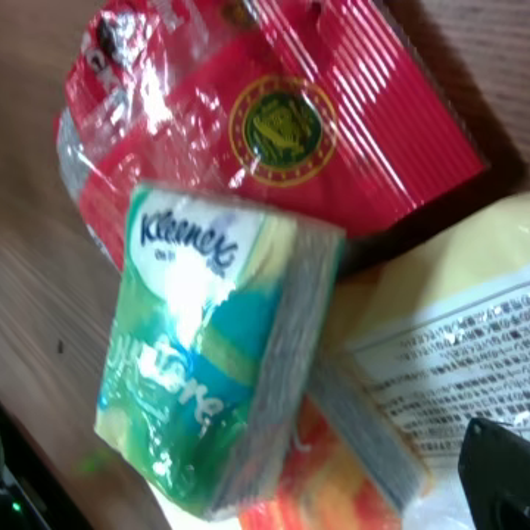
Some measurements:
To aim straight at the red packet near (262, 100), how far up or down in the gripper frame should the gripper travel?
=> 2.3 inches up.
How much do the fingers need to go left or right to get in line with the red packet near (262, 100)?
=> 0.3 inches right.
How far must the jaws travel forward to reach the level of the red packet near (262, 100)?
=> ~2.4 inches.
